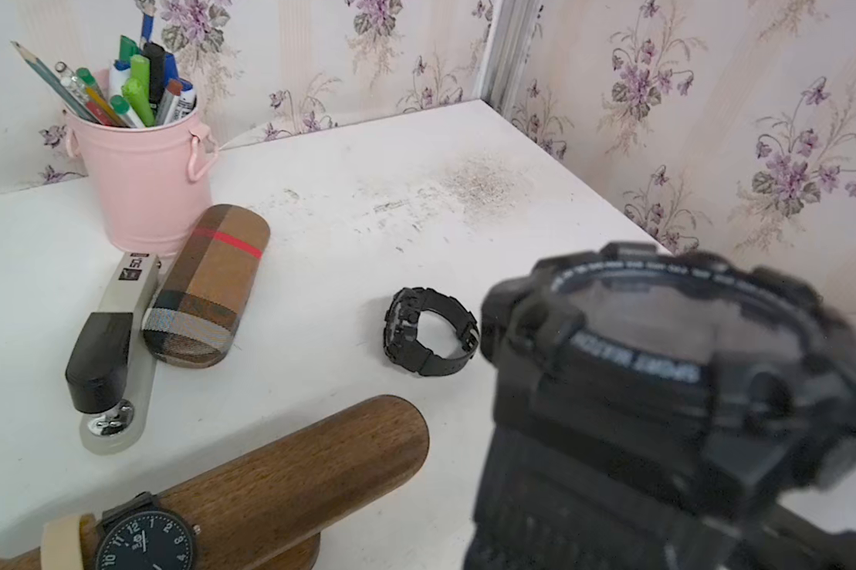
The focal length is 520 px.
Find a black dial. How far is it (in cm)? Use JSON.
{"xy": [143, 558], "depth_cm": 22.5}
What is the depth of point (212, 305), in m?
0.392
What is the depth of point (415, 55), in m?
0.707
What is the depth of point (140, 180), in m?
0.403
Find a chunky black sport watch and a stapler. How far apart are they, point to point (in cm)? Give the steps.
Chunky black sport watch: at (406, 349), depth ≈ 40.7 cm
Stapler: at (113, 365), depth ≈ 31.6 cm
Difference across the image ≈ 17.3 cm
Depth difference = 40.7 - 31.6 = 9.1 cm
Straight-line distance = √(difference across the image² + depth difference²) = √(17.3² + 9.1²) = 19.5 cm
